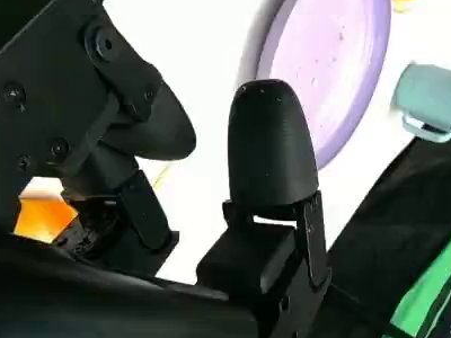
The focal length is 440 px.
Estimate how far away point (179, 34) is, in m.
0.266
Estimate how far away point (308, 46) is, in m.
0.370
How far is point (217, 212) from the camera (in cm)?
37.4
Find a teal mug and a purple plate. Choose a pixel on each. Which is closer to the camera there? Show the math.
Teal mug: pixel (436, 97), depth ≈ 54.5 cm
Purple plate: pixel (326, 43), depth ≈ 38.8 cm
Compare the depths: 38.8 < 54.5
Closer to the camera: purple plate
